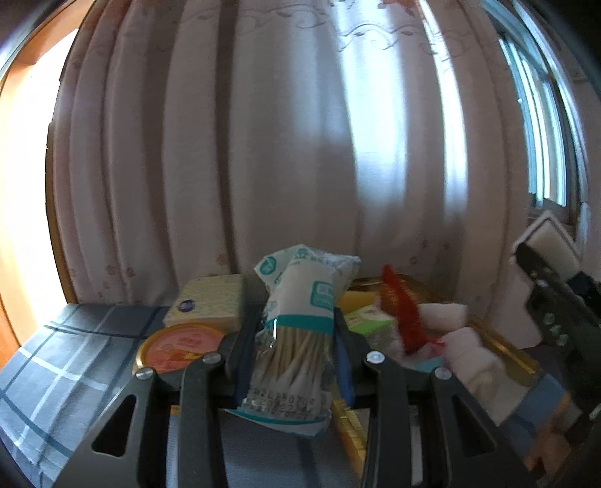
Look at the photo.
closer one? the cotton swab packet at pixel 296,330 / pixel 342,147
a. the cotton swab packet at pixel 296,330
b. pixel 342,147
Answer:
a
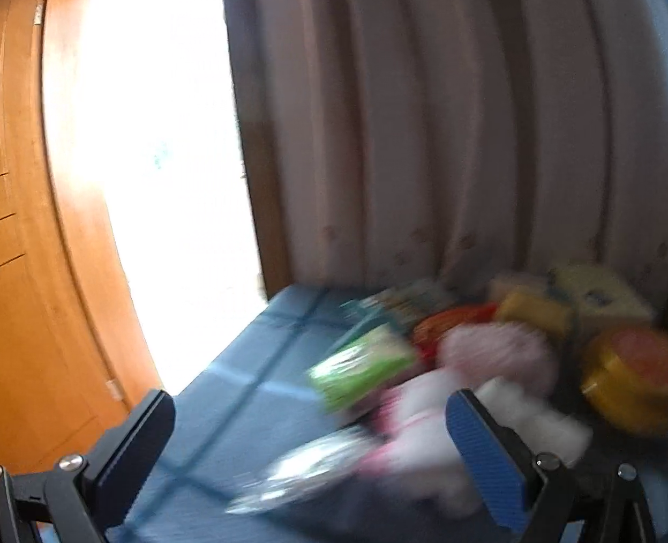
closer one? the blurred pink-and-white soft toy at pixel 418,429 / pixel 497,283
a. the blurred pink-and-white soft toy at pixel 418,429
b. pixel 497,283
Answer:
a
